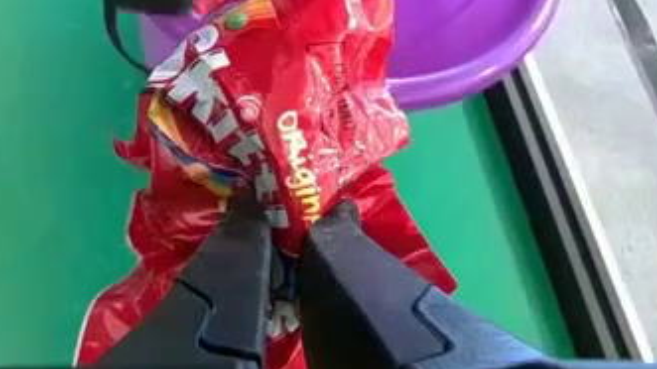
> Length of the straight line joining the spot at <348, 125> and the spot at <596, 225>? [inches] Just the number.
11.0
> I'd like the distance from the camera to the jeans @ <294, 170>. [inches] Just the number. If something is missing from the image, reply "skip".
skip
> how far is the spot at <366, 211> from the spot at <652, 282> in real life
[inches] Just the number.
57.7
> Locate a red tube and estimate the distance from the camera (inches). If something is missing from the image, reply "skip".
skip
